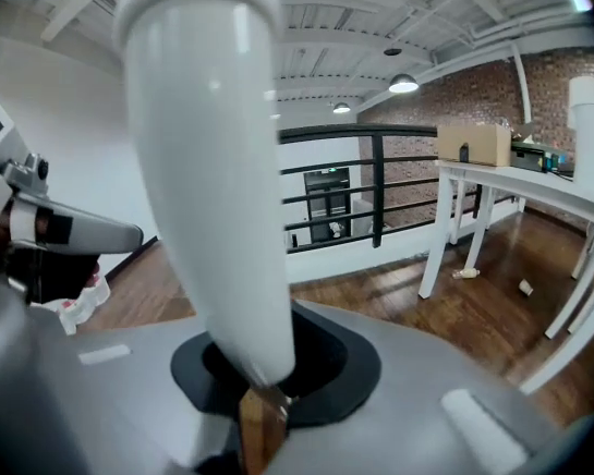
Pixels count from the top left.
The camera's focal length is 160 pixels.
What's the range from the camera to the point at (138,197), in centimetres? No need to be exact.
174

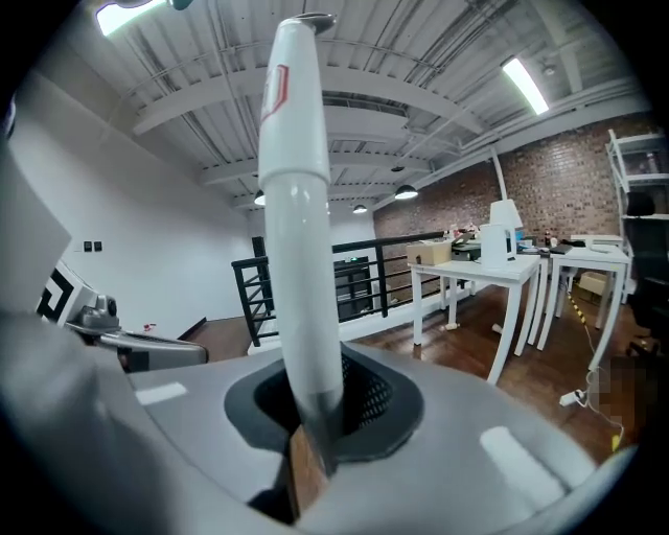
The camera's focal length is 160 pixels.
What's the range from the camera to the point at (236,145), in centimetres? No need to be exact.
212

